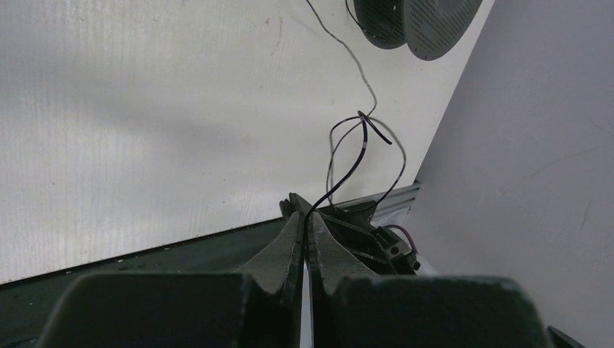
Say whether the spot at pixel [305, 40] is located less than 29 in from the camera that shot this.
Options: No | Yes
Yes
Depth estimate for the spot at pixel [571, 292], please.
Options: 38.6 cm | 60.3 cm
60.3 cm
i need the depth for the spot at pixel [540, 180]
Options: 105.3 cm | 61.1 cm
61.1 cm
